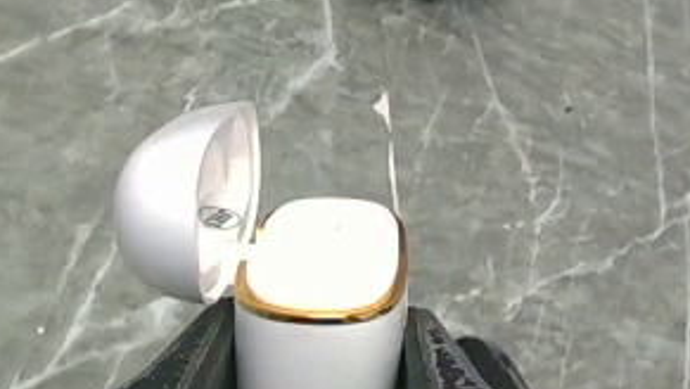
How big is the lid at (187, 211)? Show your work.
Real size ≈ 2.6 cm
Opposite edges: (187, 115), (187, 297)
Apparent size = 297 − 115 = 182 px
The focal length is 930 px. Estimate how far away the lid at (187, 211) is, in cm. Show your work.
Depth = focal length × real size / apparent size = 930 × 2.6 / 182 = 13.3 cm
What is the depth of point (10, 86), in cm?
38.5
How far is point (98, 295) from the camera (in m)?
0.350
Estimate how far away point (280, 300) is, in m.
0.115
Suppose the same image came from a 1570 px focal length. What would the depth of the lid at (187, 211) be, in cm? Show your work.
Depth = focal length × real size / apparent size = 1570 × 2.6 / 182 = 22.4 cm
